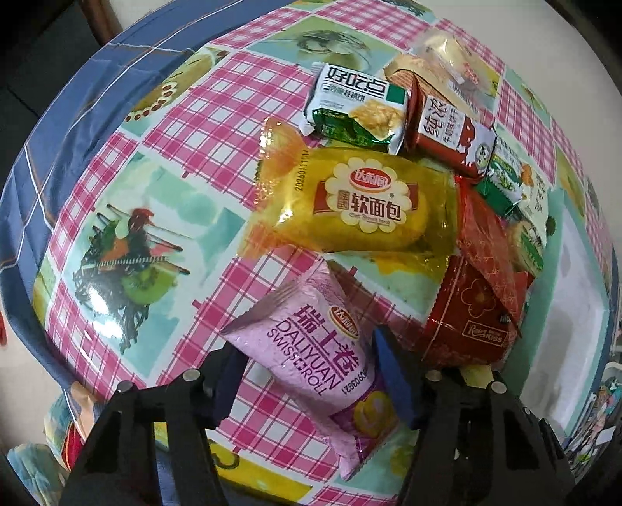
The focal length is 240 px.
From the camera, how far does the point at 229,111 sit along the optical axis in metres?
0.15

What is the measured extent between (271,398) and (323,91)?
0.20 meters

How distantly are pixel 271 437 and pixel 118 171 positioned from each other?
241 mm

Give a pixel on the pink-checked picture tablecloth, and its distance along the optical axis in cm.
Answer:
(183,128), 14.9 cm

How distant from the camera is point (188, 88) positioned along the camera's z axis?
0.15m

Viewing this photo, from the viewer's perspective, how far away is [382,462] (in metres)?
0.12

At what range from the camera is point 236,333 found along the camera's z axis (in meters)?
0.09

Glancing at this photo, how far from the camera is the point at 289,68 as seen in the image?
0.15 meters

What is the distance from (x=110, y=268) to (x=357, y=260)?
0.18 metres

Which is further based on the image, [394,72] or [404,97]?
[394,72]

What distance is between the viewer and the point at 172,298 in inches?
5.38

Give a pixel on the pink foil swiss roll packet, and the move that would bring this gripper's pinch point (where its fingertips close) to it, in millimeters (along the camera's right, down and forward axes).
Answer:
(311, 357), offset (1, 2, -38)

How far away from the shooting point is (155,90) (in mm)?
151

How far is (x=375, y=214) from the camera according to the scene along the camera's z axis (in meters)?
0.12

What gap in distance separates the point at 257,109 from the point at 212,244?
108 millimetres

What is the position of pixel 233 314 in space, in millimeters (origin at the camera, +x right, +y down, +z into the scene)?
(-46, 28, 137)

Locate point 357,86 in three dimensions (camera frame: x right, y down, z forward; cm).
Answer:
(3.3, -12.7, 13.0)

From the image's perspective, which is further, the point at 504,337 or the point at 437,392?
the point at 504,337

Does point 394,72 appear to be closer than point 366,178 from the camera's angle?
No
